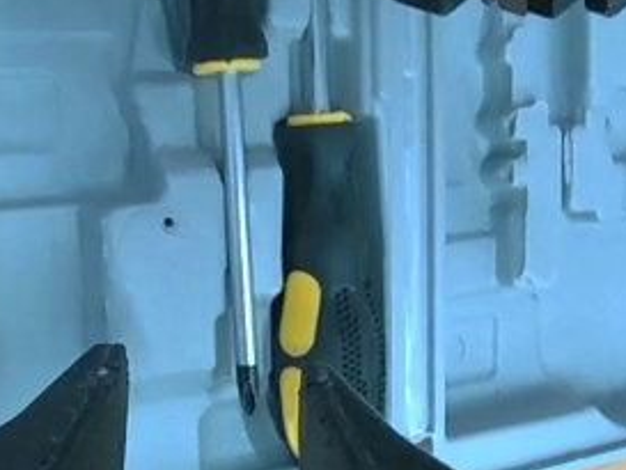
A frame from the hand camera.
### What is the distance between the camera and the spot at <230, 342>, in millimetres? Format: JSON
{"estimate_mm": 199}

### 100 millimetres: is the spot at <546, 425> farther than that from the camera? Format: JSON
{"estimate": true}

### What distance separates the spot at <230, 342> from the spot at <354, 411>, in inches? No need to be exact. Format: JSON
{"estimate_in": 3}

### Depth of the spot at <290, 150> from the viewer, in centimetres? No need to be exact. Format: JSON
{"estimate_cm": 20}

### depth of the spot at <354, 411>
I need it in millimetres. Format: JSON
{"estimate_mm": 115}

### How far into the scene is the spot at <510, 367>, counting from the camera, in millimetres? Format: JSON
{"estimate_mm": 253}

